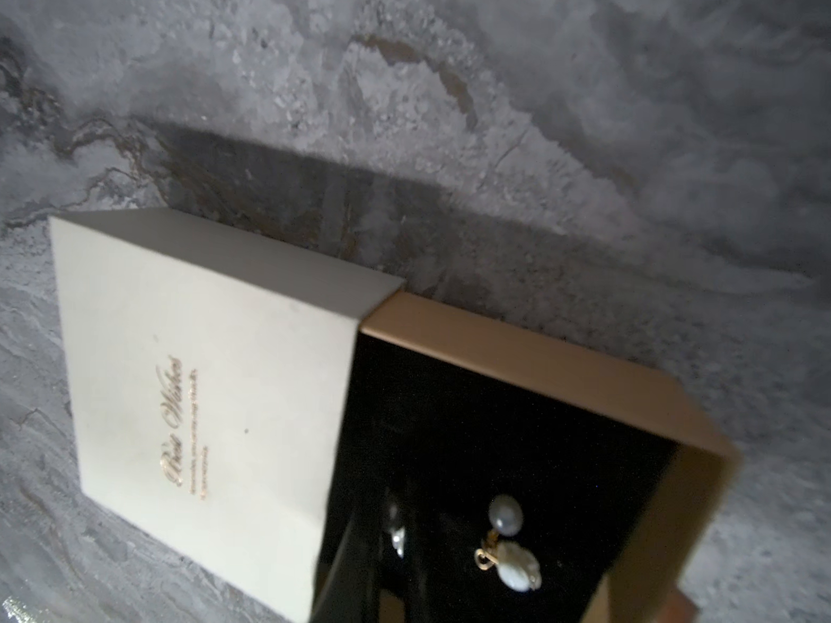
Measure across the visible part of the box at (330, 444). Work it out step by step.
Actual size ≈ 16.1 cm
Opposite edges: (64, 349), (681, 570)
Apparent size = √((681 - 64)² + (570 - 349)²) = 655 px
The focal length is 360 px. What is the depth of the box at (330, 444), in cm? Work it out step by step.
Distance from the camera = focal length × actual size / apparent size = 360 × 16.1 / 655 = 8.8 cm
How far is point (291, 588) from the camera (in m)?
0.098
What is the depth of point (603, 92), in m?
0.080
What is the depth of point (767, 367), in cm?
8.3
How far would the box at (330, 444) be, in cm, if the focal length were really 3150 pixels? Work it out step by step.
Distance from the camera = focal length × actual size / apparent size = 3150 × 16.1 / 655 = 77.4 cm
